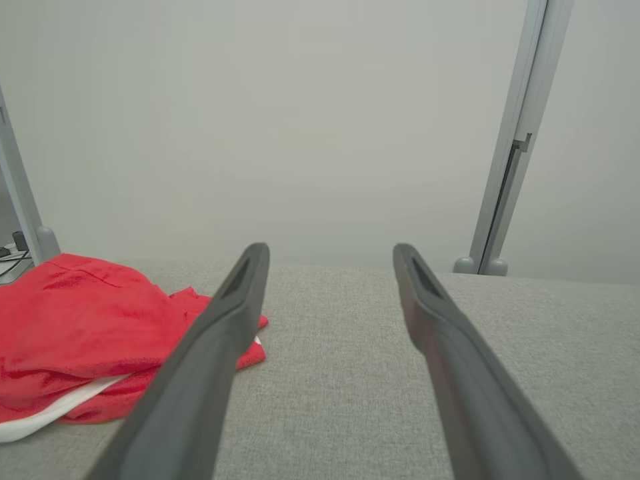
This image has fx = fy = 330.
Let me know the depth of the spot at pixel (230, 428). Use a full sentence.
The spot at pixel (230, 428) has a depth from the camera of 21.3 centimeters.
Between the spot at pixel (237, 336) and the spot at pixel (37, 409), which is further from where the shot was taken? Use a full sentence.
Between the spot at pixel (237, 336) and the spot at pixel (37, 409), the one that lies farther from the camera is the spot at pixel (37, 409).
Which one is more distant from the lens: the spot at pixel (229, 143) or the spot at pixel (486, 464)? Use a full sentence.
Between the spot at pixel (486, 464) and the spot at pixel (229, 143), the one that lies farther from the camera is the spot at pixel (229, 143).
please estimate depth for the spot at pixel (260, 187)
Use a full sentence.
The spot at pixel (260, 187) has a depth from the camera of 67.0 centimeters.
Depth of the spot at pixel (225, 59) from the viewer? Use a full sentence.
Looking through the camera, the spot at pixel (225, 59) is about 57.0 centimeters away.
